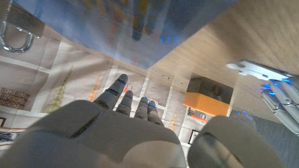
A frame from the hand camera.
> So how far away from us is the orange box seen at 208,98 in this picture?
Estimated at 22.9 centimetres.
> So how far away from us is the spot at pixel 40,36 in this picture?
Estimated at 22.4 centimetres.
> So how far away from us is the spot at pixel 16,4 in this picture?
Estimated at 18.6 centimetres.
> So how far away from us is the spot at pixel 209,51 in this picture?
Estimated at 12.8 centimetres.
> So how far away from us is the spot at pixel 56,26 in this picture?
Estimated at 17.1 centimetres.
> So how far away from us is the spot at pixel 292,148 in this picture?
Estimated at 129.8 centimetres.
